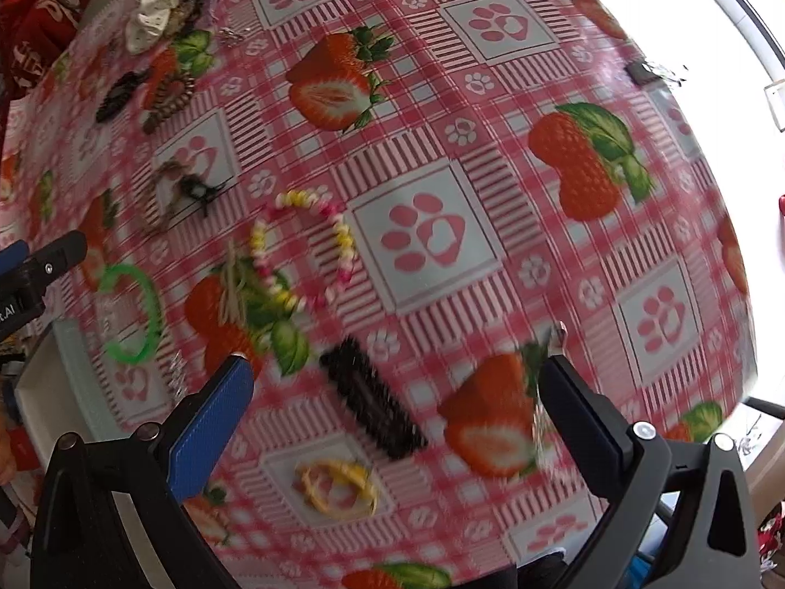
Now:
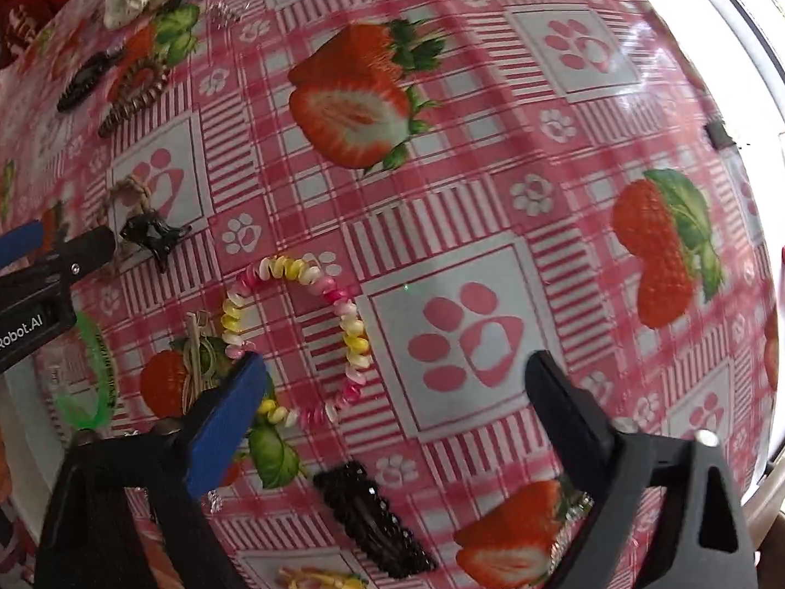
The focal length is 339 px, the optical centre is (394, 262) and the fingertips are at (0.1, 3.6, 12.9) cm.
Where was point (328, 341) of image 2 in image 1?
[326, 245]
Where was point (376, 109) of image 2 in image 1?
[348, 90]
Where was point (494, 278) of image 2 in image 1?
[437, 188]
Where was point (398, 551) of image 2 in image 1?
[392, 424]
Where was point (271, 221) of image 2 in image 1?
[283, 172]
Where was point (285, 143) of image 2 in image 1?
[288, 121]
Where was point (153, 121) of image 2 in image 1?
[187, 119]
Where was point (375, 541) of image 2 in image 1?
[372, 417]
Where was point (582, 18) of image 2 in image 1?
[504, 1]
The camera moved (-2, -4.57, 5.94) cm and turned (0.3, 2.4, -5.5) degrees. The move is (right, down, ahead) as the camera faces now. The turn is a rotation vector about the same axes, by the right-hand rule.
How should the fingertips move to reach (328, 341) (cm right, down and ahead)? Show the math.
Same point in image 1: (326, 245)
Lens distortion: small
Without the rotation = (326, 245) rotated by (-0.3, -2.4, 5.5) degrees = (313, 239)
Parallax in y = 239 − 341 = -102 px
Pixels from centre = 239 − 262 = -23 px
Depth = (focal length × move down − pixels from centre × move ahead) ÷ parallax = (339 × (-4.57) − (-23) × 5.94) ÷ (-102) = (-1549.23 − (-136.62)) ÷ (-102) = -1412.61 ÷ (-102) = 13.8 cm
Right of the camera = (x − centre x) × depth ÷ focal length = (328 − 394) × 13.8 ÷ 339 = -2.7 cm
Down from the camera = (y − centre y) × depth ÷ focal length = (341 − 262) × 13.8 ÷ 339 = 3.2 cm
Offset = (right, down, depth) − fingertips = (-2.7, 3.2, 13.8) − (0.1, 3.6, 12.9) = (-2.8, -0.4, 0.9) cm
If I closed now, would that point be between the fingertips? maybe
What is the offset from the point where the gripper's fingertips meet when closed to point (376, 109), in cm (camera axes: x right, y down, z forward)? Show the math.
Same point in image 1: (348, 90)
Lens distortion: too large to triangulate
Estimated depth ≈ 14.2 cm
Right of the camera ≈ -0.8 cm
Down from the camera ≈ -6.9 cm
Offset = (right, down, depth) − fingertips = (-0.8, -6.9, 14.2) − (0.1, 3.6, 12.9) = (-0.9, -10.5, 1.3) cm
If I closed now, would that point be between the fingertips? no
